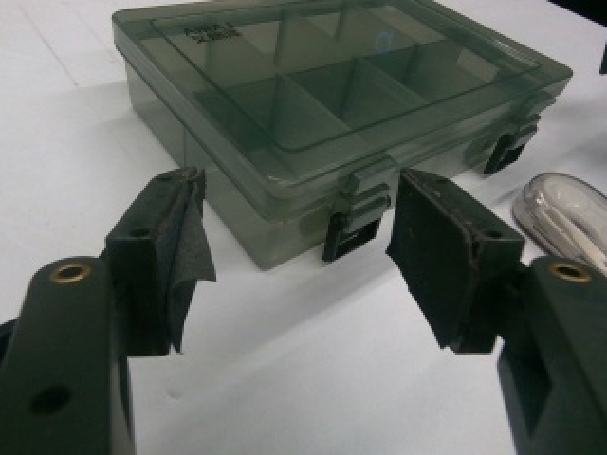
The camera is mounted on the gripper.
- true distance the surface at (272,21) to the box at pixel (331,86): 0.073 m
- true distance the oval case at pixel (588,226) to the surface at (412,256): 0.137 m
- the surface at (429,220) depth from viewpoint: 0.097 m
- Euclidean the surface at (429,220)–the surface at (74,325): 0.075 m
